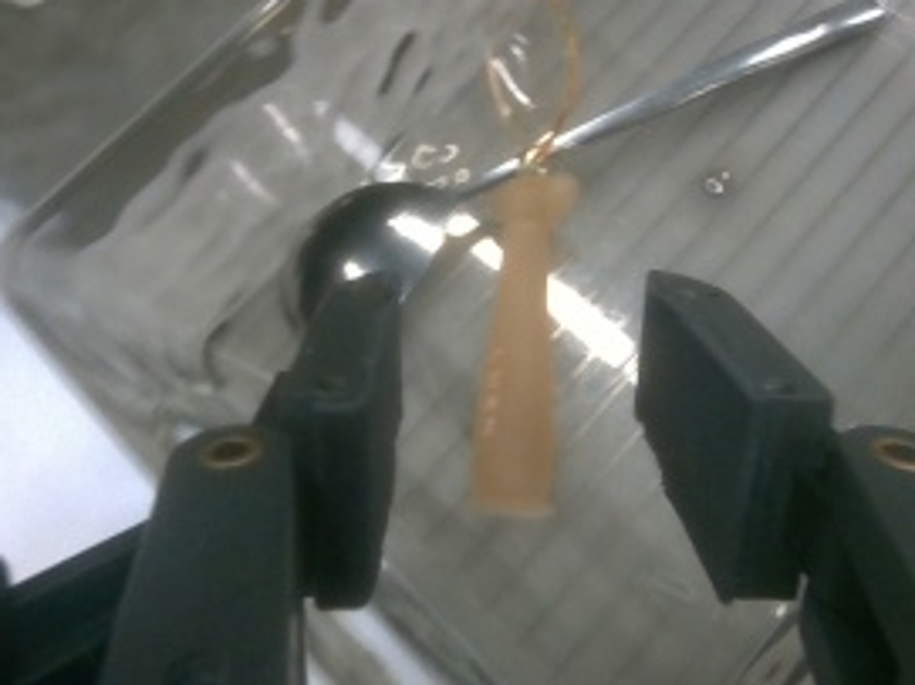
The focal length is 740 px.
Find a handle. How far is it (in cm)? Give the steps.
Position in the image: (511, 440)
Edges: (509, 514), (535, 175)
Size in pixels = sqrt((535 - 509)^2 + (514 - 175)^2) = 340 px
True size ≈ 8.1 cm
Depth = focal length * true size / size in pixels = 740 * 8.1 / 340 = 17.6 cm
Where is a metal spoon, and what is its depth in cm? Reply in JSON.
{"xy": [379, 231], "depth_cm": 19.1}
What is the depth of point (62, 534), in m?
0.187
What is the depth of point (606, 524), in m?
0.171
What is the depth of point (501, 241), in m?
0.178
